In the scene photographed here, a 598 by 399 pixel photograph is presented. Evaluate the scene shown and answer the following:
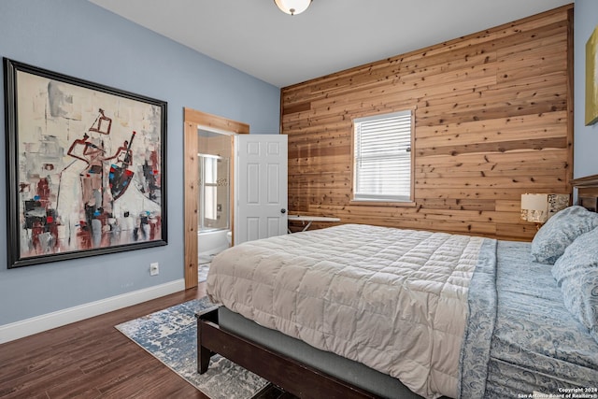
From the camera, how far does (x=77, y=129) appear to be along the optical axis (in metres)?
2.61

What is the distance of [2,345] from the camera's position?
221 cm

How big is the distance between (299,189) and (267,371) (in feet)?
11.6

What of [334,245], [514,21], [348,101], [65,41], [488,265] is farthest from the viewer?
[348,101]

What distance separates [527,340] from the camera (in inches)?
35.8

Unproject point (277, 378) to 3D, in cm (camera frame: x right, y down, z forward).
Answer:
(-12, 95, 150)

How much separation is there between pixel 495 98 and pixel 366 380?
10.8ft

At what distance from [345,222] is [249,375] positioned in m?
2.81

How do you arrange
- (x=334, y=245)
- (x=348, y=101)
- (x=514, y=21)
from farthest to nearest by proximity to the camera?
(x=348, y=101) > (x=514, y=21) > (x=334, y=245)

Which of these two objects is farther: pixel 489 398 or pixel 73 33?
pixel 73 33

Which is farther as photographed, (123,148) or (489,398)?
(123,148)

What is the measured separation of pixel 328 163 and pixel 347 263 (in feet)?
10.3

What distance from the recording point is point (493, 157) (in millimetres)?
3162

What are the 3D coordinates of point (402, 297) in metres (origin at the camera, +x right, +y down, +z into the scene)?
(0.43, 0.41, 1.17)

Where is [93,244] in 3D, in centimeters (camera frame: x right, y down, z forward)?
(-198, 43, 274)

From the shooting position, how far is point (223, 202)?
6.16 metres

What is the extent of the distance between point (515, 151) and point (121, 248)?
428 cm

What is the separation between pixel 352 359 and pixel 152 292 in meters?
2.73

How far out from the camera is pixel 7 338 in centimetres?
225

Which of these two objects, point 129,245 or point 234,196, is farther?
point 234,196

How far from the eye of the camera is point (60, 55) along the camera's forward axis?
251 cm

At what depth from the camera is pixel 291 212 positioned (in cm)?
495

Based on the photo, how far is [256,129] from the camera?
4574 millimetres
